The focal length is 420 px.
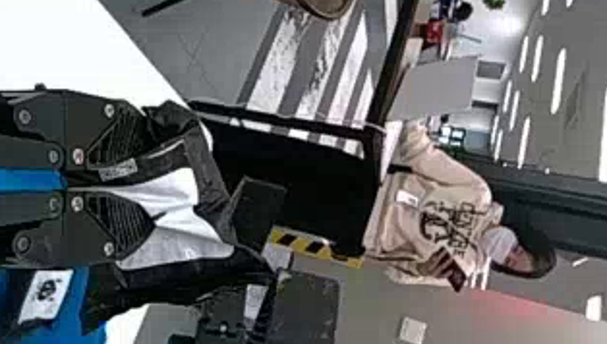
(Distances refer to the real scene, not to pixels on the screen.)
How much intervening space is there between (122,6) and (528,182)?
1.746 metres

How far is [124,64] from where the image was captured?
0.532m

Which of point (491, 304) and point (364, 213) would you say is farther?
point (491, 304)

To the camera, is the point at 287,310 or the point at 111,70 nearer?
the point at 287,310

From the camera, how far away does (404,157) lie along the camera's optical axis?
5.625ft

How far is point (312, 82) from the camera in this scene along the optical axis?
11.258 ft

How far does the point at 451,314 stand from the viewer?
7.462 feet

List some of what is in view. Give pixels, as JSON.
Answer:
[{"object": "packet", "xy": [178, 227]}]

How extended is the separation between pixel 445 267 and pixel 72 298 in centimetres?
130.3

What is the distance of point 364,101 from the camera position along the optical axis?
5.387 metres

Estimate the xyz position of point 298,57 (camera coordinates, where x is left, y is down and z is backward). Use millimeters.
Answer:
(38, -844, -3086)

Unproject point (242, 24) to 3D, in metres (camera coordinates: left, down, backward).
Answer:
(0.331, -0.800, -2.266)

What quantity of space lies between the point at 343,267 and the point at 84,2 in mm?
2261

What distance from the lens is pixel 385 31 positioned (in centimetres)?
579.7

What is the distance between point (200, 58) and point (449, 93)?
3.941ft

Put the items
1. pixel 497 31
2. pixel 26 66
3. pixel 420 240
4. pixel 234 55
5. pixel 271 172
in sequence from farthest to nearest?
pixel 497 31, pixel 234 55, pixel 271 172, pixel 420 240, pixel 26 66

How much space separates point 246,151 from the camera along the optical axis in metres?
1.871

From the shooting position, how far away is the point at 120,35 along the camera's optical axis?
51.6cm
